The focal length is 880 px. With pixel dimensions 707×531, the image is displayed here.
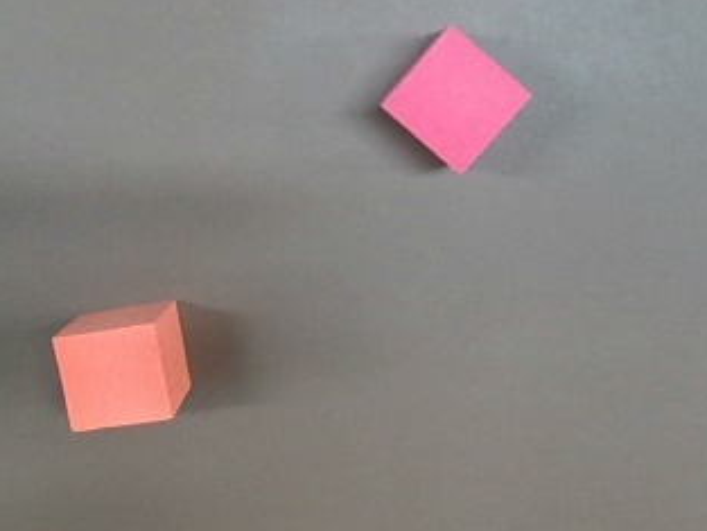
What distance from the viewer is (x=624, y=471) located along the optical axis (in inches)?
22.90

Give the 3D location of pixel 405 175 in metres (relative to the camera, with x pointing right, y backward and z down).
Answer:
(0.032, -0.545, -0.056)

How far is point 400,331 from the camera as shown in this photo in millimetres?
565

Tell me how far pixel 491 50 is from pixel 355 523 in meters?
0.321

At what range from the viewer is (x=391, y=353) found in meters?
0.568

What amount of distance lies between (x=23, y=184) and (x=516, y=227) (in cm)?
31.1

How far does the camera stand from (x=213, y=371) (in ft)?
1.877

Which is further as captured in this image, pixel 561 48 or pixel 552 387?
pixel 552 387

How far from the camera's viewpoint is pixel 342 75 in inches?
21.03

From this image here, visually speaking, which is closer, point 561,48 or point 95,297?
point 561,48

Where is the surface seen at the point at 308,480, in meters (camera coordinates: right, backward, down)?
(-0.030, -0.586, 0.144)

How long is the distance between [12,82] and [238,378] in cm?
23.2

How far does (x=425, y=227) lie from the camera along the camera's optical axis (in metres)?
0.552

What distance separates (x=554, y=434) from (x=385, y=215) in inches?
7.27

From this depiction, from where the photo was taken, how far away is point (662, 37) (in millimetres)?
527

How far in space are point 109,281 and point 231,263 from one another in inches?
3.13

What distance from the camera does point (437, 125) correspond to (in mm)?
482

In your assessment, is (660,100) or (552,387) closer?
(660,100)

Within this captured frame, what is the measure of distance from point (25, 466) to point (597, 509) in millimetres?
386

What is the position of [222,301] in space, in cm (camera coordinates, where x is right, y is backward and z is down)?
(-8.4, -56.3, 2.3)

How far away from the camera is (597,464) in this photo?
581mm
